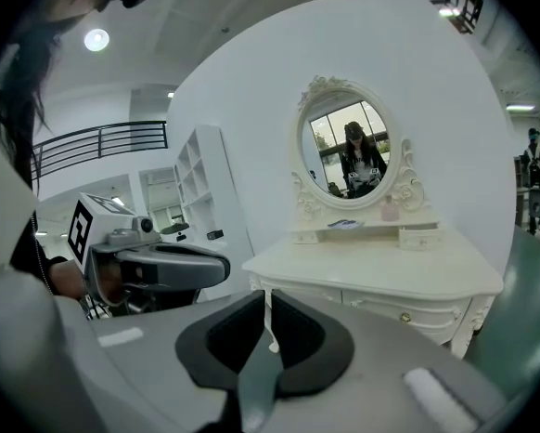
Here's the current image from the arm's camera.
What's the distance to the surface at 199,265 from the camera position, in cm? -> Approximately 11.1 cm.
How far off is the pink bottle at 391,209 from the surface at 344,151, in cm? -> Approximately 35.6 cm.
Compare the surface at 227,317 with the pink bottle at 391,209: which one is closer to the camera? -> The surface at 227,317.
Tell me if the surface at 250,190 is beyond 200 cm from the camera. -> No.
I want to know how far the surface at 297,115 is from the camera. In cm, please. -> Approximately 67.2 cm.
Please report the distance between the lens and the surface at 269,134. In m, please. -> Approximately 0.878 m.
